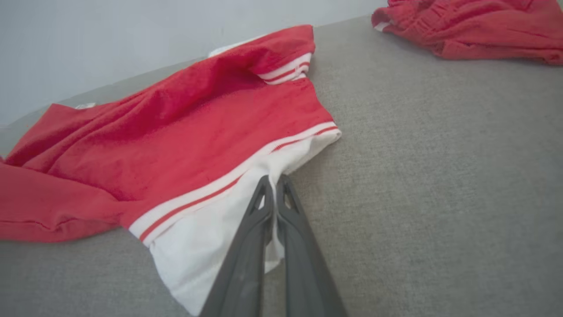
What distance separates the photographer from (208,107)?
0.218 metres

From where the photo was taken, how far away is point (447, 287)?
10.4cm

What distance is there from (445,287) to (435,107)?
5.28 inches

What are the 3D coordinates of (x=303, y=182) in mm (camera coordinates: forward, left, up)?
(150, -14, -5)

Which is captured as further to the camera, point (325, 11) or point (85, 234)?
point (325, 11)

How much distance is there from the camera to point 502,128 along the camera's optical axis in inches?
5.81

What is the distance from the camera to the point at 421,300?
0.104 metres

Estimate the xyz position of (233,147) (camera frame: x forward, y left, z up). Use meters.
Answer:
(0.178, 0.040, 0.023)

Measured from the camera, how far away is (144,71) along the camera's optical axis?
0.580 m

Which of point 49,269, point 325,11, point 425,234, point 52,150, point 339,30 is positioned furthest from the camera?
point 325,11

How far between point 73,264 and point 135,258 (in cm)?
5.3

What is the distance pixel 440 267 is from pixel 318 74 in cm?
20.2

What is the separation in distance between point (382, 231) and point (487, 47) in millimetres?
209

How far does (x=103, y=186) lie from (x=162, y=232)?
9.1 cm

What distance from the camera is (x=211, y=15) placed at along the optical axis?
0.495 m

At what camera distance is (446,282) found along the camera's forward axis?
0.105 m

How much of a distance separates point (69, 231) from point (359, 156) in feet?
0.745

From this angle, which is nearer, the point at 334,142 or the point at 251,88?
the point at 334,142

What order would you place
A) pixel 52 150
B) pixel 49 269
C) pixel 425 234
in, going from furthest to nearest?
pixel 52 150, pixel 49 269, pixel 425 234

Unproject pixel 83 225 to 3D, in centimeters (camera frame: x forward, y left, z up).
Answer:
(16.0, 15.2, -3.9)

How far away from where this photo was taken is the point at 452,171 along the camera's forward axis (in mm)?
136

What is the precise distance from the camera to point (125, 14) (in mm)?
486
